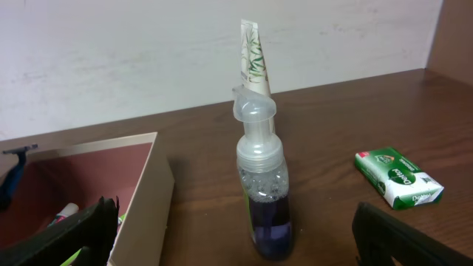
Based on the photo, which is farther from the gripper's fingertips: the box at x=109, y=168 or the green packet?

The box

Where is the bottle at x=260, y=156 relative to the box at x=109, y=168 in the image, left or right?

Right

Is the gripper's fingertip position past the bottle after moving 200 millimetres forward?

Yes

